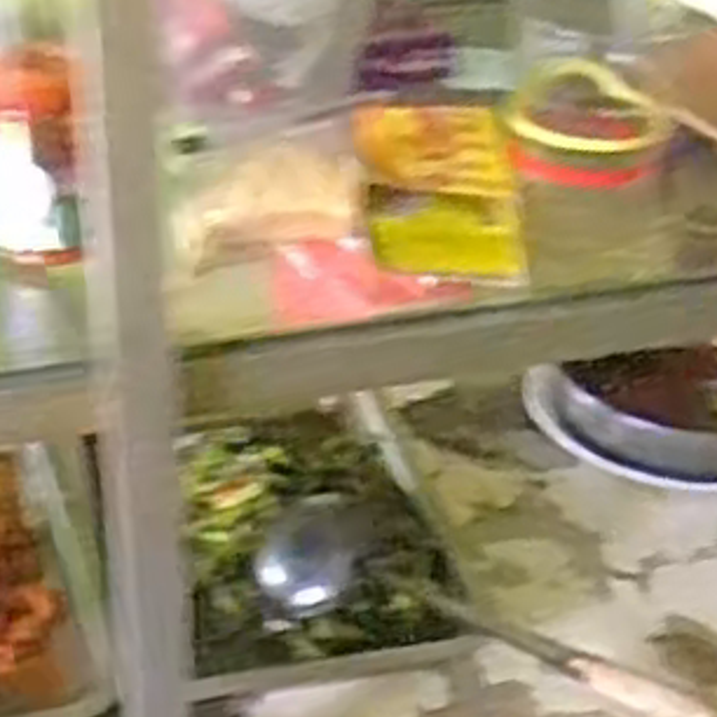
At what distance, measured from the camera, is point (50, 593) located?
77.4 centimetres

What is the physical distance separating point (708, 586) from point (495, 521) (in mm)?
135

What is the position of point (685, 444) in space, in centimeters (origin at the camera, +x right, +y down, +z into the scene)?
(20.2, 5.3, 88.4)

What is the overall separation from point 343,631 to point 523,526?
167 mm

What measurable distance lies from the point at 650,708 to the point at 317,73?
1.188ft

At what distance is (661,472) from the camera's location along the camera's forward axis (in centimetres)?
89.2

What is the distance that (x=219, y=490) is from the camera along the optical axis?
0.795 metres

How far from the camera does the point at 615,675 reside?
72.3 centimetres

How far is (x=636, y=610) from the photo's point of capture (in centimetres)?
80.7

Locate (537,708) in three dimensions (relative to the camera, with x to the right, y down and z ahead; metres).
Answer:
(0.093, 0.182, 0.737)

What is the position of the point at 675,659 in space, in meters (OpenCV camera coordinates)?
(0.173, 0.164, 0.770)

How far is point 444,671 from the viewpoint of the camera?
2.450 feet

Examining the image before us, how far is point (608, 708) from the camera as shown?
0.721 meters

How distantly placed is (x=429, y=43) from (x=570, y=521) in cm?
29.4

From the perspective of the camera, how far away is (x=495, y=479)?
2.978 feet

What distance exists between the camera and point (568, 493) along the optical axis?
89.4 centimetres
